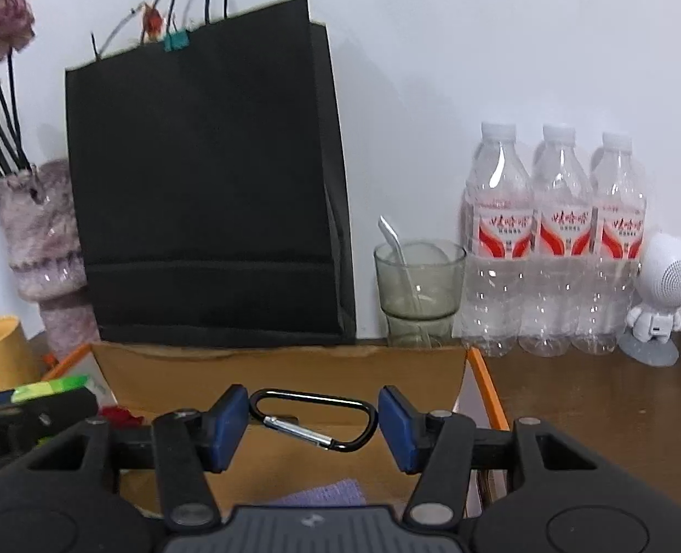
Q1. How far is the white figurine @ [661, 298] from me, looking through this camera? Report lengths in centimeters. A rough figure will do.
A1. Close to 32 cm.

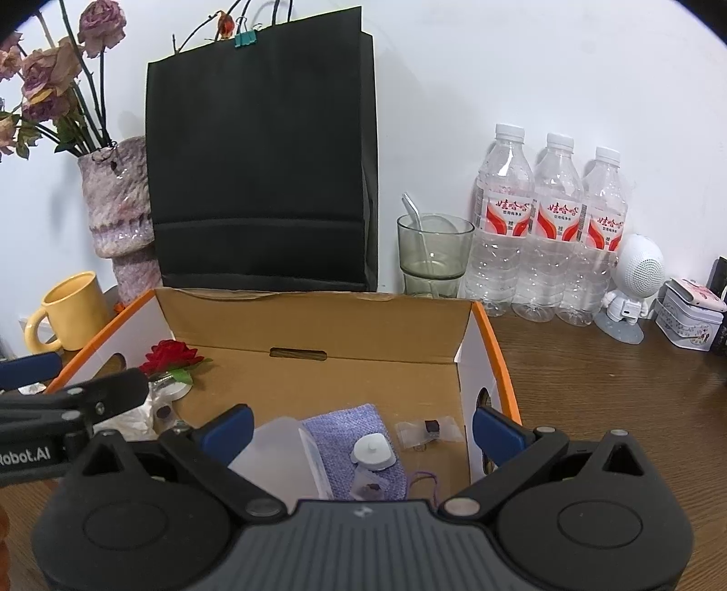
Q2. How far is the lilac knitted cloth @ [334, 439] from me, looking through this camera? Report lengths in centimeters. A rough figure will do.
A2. Close to 23 cm.

